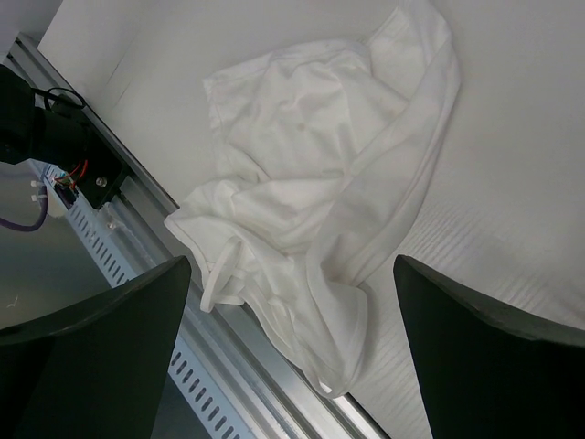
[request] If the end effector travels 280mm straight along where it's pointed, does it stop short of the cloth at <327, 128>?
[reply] No.
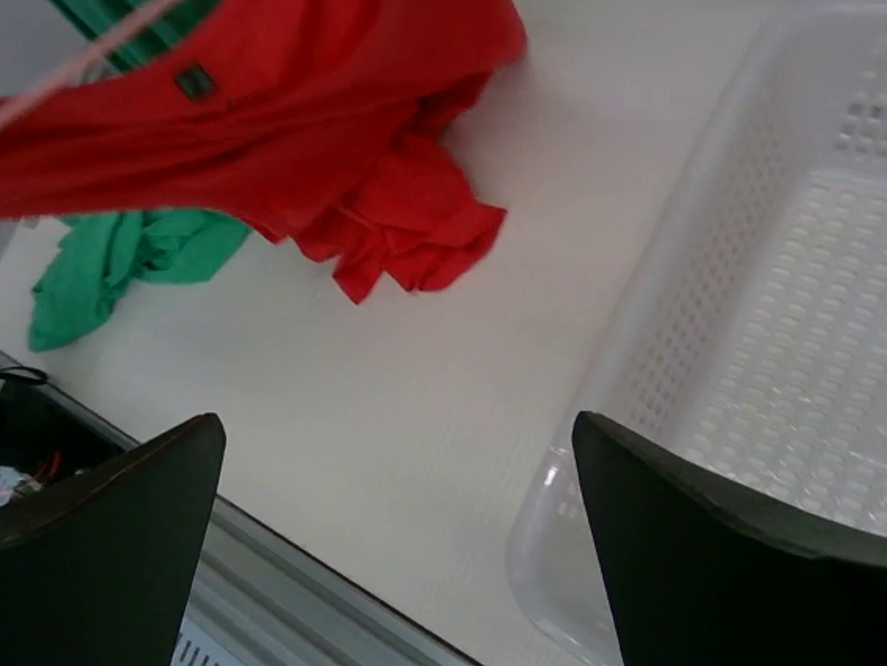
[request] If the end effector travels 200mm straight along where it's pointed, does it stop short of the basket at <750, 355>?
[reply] No.
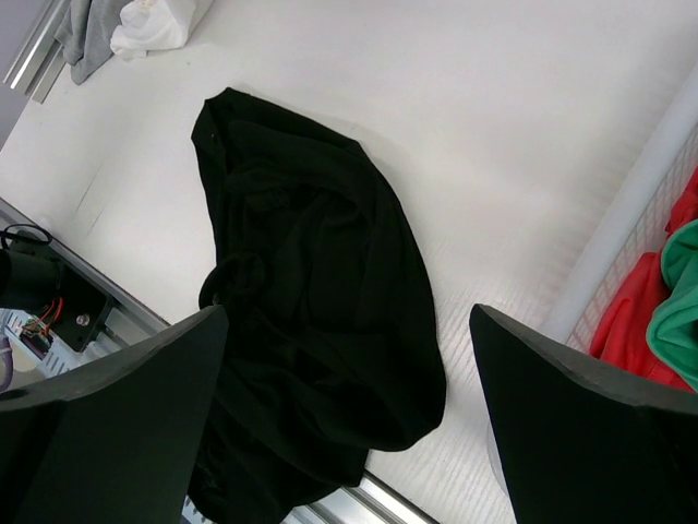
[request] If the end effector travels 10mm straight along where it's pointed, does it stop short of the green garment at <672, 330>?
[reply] Yes.
